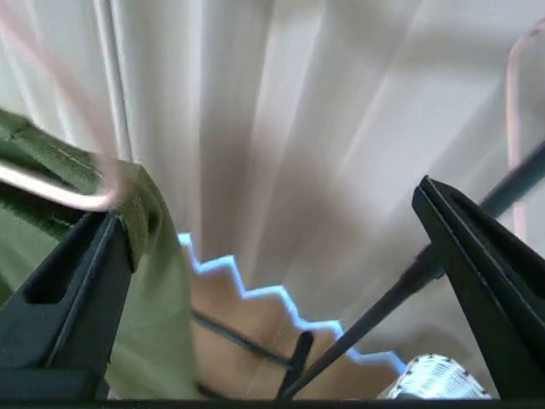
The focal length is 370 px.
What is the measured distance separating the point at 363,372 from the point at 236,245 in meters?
0.50

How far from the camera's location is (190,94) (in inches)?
28.55

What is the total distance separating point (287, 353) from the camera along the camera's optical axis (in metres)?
1.02

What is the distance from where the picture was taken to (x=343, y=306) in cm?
103.5

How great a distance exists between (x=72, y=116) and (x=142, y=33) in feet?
1.11

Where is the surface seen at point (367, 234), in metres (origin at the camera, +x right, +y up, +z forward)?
(0.200, -0.064, 0.791)

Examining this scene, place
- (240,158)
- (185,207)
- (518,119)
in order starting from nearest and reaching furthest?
1. (518,119)
2. (240,158)
3. (185,207)

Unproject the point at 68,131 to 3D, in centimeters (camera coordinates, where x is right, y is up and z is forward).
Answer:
(-49.2, 17.7, 87.3)

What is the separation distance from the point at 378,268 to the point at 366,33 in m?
0.54

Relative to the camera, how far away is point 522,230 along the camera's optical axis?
637 millimetres

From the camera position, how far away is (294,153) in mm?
727

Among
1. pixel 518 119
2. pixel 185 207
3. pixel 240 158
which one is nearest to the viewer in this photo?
pixel 518 119

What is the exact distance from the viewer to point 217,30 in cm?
56.3

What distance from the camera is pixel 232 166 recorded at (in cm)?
77.6

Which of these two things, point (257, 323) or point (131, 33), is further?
point (257, 323)

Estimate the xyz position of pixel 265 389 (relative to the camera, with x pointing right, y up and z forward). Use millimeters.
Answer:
(-19, -483, 962)

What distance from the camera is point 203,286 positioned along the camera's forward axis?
42.70 inches

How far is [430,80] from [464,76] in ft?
0.13

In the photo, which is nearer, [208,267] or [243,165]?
[243,165]

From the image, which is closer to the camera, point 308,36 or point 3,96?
point 308,36

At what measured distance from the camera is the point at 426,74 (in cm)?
50.3

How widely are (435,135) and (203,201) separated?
0.54m

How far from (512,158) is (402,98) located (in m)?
0.19
